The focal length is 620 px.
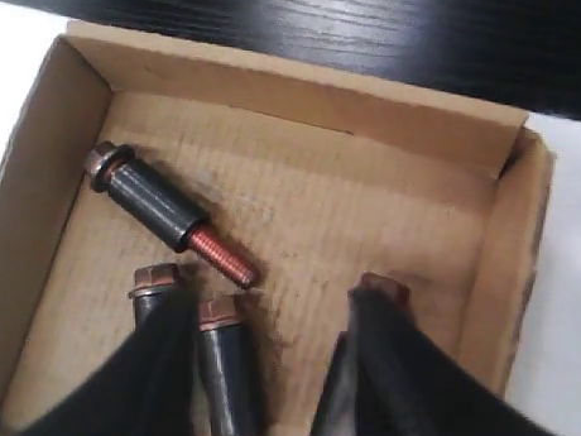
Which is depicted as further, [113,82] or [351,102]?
[113,82]

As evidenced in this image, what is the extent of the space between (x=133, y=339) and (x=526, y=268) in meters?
0.12

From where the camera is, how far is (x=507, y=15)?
22.3 cm

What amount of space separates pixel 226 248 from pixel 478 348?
0.09m

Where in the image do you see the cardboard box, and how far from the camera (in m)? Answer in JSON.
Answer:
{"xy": [249, 90], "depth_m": 0.207}

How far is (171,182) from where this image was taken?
0.23m

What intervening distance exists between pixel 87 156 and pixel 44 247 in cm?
3.6

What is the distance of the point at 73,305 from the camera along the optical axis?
0.23 metres

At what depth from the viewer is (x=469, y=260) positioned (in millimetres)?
208

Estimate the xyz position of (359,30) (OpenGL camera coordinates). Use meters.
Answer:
(0.027, 0.072, -0.234)

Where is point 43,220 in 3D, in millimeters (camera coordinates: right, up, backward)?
(-88, -1, -220)

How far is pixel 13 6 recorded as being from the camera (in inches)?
10.34

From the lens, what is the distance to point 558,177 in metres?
0.21

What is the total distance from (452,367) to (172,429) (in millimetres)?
42

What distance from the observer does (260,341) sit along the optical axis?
21.7 cm

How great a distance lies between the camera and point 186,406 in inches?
4.24

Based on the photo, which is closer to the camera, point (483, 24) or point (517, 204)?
point (517, 204)
